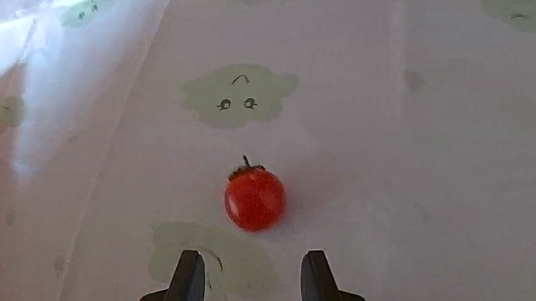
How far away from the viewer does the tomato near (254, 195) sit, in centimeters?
17.1 centimeters.
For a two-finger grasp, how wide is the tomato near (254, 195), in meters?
0.029 meters.
